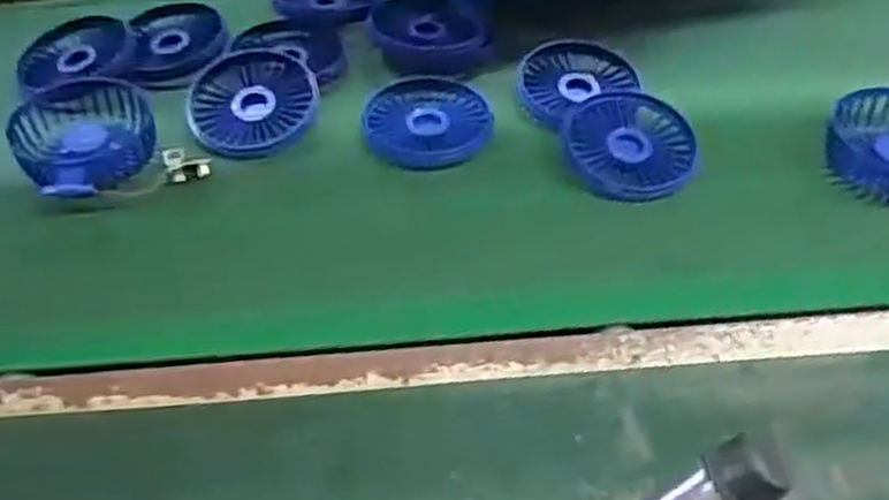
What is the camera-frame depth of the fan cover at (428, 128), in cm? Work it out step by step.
Edges: (361, 122), (494, 122)
True size parallel to the image plane: about 9.1 cm
Size in the image = 494 - 361 = 133 px
Focal length: about 920 px
Distance from the camera = focal length * true size / size in the image = 920 * 9.1 / 133 = 62.9 cm
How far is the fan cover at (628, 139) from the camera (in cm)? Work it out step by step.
Edges: (562, 145), (698, 145)
True size parallel to the image plane: about 8.9 cm
Size in the image = 698 - 562 = 136 px
Distance from the camera = focal length * true size / size in the image = 920 * 8.9 / 136 = 60.2 cm
